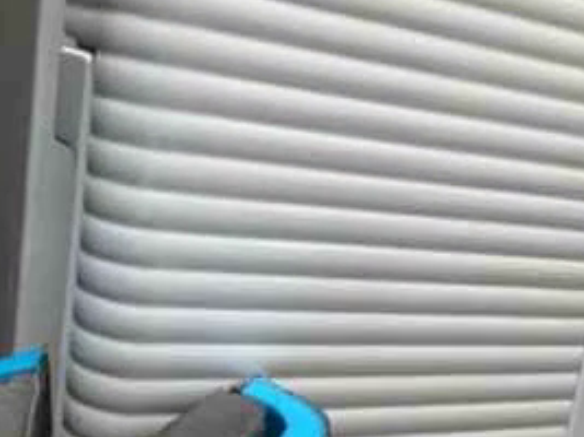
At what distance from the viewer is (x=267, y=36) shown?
18.4 cm

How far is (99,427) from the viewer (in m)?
0.185

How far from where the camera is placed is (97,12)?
18.3cm

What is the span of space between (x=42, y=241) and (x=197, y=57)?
49mm

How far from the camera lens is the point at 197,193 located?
185 millimetres

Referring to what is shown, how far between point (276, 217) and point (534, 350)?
7.4cm

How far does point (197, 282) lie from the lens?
7.38 inches

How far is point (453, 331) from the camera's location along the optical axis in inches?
8.36

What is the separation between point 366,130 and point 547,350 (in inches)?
2.86

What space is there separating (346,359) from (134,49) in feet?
0.242

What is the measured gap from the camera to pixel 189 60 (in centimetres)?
18.0

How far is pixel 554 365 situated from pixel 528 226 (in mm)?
37

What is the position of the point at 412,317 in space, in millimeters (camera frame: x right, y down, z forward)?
(25, 21, 208)

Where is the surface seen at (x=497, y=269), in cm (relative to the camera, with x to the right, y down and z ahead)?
(4.5, 1.1, 21.4)

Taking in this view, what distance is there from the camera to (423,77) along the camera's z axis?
197 mm

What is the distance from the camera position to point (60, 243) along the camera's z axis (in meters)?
0.194

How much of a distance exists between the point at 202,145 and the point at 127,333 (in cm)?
3.7

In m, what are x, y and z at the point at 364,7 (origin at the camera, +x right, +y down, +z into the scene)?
(0.014, -0.039, 0.189)
